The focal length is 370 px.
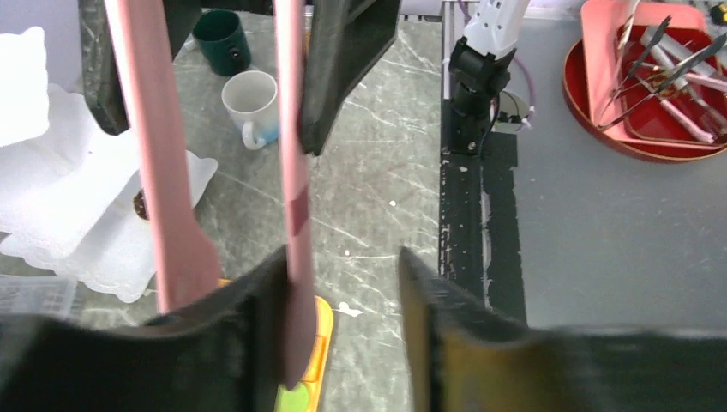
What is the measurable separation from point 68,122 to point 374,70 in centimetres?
49.4

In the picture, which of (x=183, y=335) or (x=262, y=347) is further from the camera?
(x=262, y=347)

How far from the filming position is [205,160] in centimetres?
60.3

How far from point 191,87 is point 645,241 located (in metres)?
0.811

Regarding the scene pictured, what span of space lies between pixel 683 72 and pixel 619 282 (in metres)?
0.382

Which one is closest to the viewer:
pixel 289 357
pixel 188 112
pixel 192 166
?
pixel 289 357

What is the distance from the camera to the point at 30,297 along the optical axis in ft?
1.616

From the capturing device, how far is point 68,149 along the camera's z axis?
0.472 metres

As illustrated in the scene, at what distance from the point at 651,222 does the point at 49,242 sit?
80.6 centimetres

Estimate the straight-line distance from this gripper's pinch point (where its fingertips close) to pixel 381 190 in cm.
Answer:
45.0

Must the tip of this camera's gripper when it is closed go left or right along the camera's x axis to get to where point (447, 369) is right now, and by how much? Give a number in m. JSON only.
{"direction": "right", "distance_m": 0.025}

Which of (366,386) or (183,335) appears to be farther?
(366,386)

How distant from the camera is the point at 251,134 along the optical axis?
55.8 cm

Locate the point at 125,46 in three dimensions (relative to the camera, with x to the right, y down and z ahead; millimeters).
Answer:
(-60, -41, 93)

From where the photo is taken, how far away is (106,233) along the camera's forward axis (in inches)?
22.29

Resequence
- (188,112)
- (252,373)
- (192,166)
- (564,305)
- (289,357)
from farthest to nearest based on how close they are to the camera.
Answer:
(188,112), (192,166), (564,305), (289,357), (252,373)

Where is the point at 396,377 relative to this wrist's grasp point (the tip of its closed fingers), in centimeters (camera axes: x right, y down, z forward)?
(5.0, 20.1, 32.8)

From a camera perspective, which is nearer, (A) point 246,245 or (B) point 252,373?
(B) point 252,373

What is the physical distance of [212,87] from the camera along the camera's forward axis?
2.295 ft

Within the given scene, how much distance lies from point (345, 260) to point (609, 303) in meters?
0.373

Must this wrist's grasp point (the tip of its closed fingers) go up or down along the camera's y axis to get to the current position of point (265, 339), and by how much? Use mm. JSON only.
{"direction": "down", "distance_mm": 22}

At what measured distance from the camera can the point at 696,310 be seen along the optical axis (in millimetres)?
502

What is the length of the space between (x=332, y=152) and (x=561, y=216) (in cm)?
37.8

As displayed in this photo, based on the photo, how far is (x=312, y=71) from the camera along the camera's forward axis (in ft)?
0.331

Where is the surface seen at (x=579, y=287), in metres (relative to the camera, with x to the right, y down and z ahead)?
(0.305, 0.111, 0.518)

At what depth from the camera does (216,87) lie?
69.8 cm

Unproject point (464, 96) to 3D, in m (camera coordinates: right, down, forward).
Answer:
(0.162, -0.178, 0.588)
